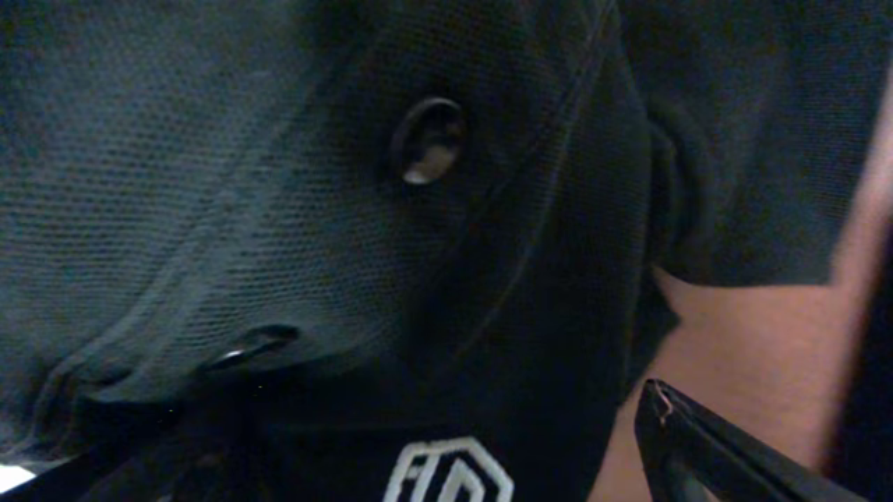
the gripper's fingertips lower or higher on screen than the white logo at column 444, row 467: higher
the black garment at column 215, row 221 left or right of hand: left
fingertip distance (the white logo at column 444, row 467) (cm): 1.0
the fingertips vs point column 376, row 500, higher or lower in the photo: higher
